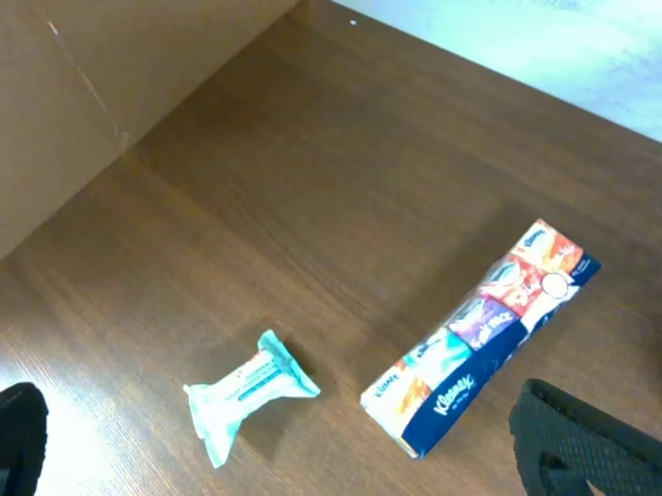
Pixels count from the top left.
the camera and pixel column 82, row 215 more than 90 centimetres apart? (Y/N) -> N
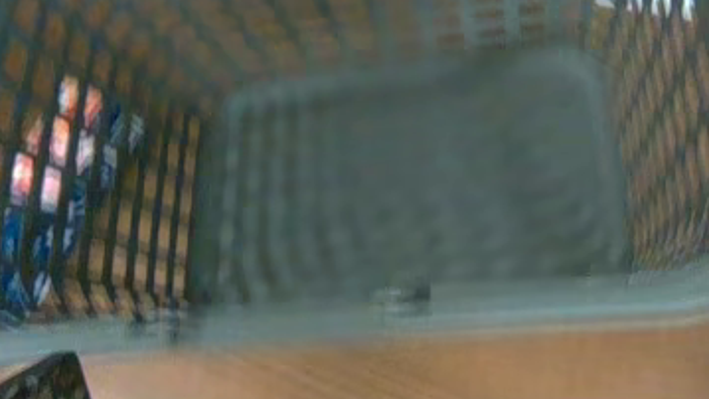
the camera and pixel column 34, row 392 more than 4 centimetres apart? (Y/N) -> Y
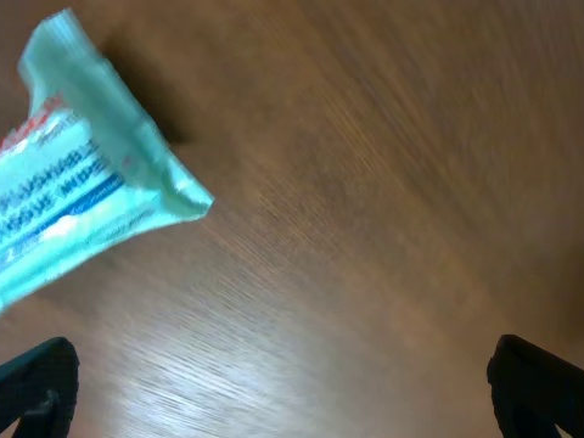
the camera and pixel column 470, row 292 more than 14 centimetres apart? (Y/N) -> Y
